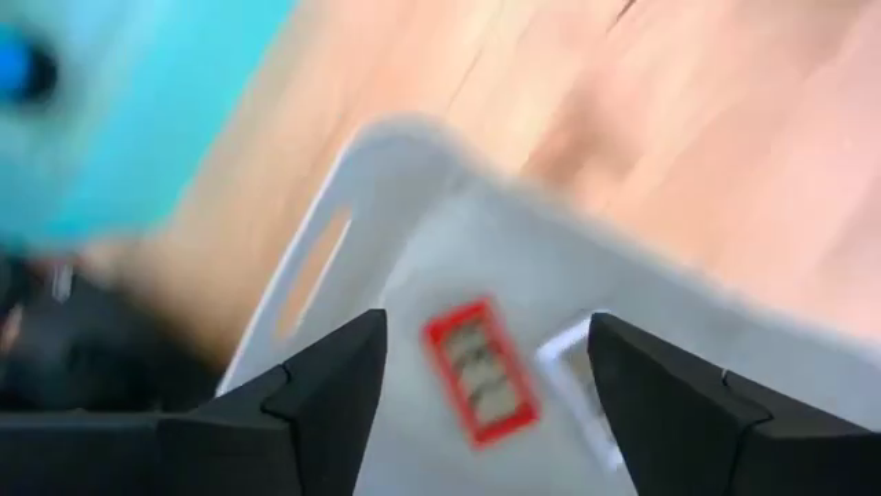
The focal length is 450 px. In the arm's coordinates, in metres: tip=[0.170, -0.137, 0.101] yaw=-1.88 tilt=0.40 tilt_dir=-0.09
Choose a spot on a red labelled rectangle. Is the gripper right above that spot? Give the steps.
Red labelled rectangle: pixel (474, 371)
Spot straight below the gripper: (486, 300)
Error right in the image: about -0.006 m
Error up in the image: about -0.033 m
Image right, in the arm's axes = (cos(yaw), sin(yaw)) = (cos(-1.88), sin(-1.88)) = (-0.304, -0.953)
Image up, in the arm's axes = (-sin(yaw), cos(yaw)) = (0.953, -0.304)
Move = error right * image right + error up * image up = -0.006 * (-0.304, -0.953) + (-0.033) * (0.953, -0.304) = (-0.030, 0.016) m
New position = tip + move = (0.170, -0.137) + (-0.030, 0.016) = (0.140, -0.121) m
Distance to move = sqrt((-0.030)^2 + 0.016^2) = 0.034 m
Lined up (within 0.02 m)? 0.034 >= 0.02, so no
